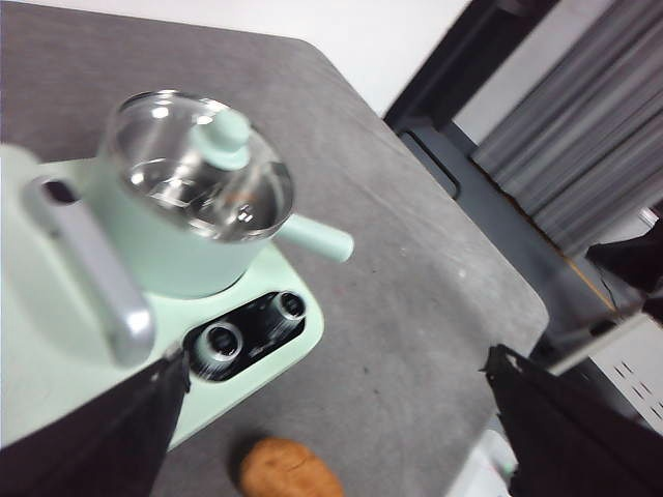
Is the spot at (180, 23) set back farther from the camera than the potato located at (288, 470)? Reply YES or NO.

YES

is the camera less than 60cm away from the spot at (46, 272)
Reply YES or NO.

YES

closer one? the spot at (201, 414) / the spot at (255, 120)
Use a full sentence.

Of the spot at (201, 414) and the spot at (255, 120), the camera is closer to the spot at (201, 414).

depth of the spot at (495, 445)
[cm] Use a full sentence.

From the viewpoint of this photo, the spot at (495, 445) is 59.2cm away.

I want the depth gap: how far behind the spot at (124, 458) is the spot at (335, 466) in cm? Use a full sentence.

The distance from the camera to the spot at (335, 466) exceeds that to the spot at (124, 458) by 35.8cm.

